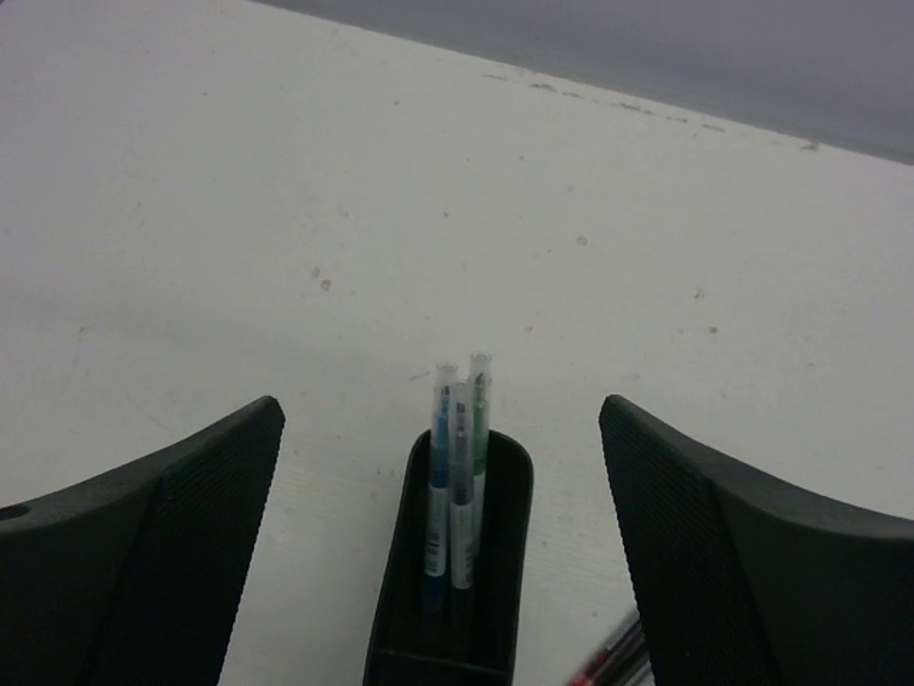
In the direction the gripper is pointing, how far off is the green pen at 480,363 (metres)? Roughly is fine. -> 0.14 m
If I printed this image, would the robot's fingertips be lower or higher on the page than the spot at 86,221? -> lower
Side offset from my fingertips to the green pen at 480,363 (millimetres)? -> right by 18 mm
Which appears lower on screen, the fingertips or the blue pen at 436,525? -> the blue pen at 436,525
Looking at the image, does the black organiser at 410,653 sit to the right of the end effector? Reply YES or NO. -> NO
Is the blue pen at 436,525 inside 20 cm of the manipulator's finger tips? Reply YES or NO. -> YES
